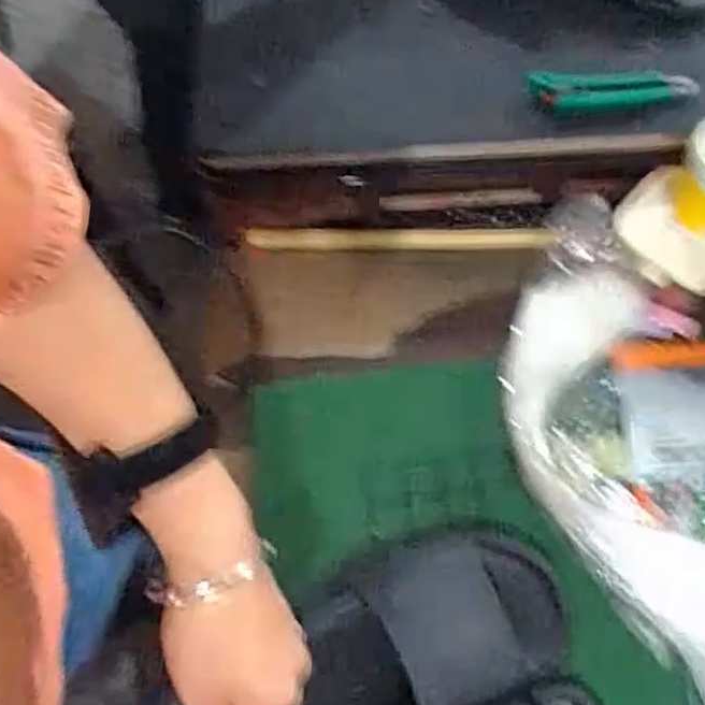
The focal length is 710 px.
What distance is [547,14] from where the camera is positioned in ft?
2.290

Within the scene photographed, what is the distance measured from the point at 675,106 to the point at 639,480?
347 millimetres

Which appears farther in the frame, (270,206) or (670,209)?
(270,206)

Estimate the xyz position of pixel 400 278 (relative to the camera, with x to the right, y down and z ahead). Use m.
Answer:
(0.048, -0.073, 0.676)

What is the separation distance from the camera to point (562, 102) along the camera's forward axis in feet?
2.005

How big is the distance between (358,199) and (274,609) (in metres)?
0.384

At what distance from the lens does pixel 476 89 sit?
684mm

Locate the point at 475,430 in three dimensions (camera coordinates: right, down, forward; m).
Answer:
(0.119, 0.071, 0.667)

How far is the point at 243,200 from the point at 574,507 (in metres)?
0.390

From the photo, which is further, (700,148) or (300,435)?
(300,435)

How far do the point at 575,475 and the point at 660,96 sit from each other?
363mm

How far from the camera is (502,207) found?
0.678 m

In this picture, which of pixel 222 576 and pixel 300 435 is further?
pixel 300 435

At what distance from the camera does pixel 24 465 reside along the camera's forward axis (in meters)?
0.485

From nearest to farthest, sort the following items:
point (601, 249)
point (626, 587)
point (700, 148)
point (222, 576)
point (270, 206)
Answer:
point (222, 576) → point (626, 587) → point (700, 148) → point (601, 249) → point (270, 206)

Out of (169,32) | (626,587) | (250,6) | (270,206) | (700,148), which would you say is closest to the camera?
(626,587)

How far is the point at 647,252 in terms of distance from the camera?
59.0 centimetres

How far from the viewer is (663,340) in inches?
23.53

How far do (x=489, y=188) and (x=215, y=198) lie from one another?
251 mm

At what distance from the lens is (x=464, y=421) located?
0.669 metres

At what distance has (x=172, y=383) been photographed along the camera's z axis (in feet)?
1.210

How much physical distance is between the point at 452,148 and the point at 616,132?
0.501ft

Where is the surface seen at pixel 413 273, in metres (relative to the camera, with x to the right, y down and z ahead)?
(0.061, -0.078, 0.677)
